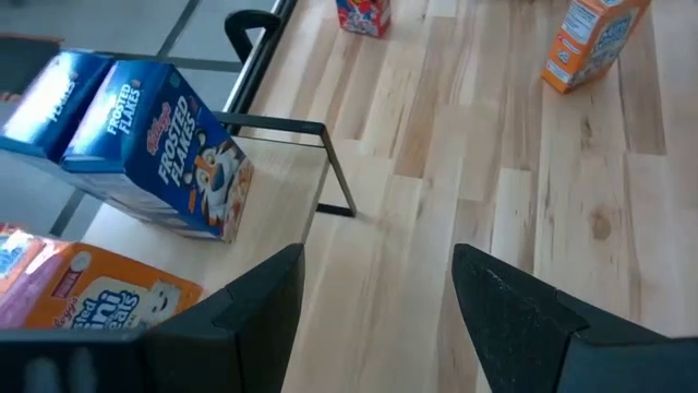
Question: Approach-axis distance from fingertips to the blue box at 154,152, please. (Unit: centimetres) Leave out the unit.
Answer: 9.5

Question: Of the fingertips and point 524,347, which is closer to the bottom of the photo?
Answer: point 524,347

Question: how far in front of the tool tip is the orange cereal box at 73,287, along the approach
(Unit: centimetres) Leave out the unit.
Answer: 4.6

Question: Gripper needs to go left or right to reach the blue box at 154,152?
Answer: left

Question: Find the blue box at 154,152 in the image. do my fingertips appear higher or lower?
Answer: lower

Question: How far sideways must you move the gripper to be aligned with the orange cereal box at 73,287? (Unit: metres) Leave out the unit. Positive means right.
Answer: -0.144

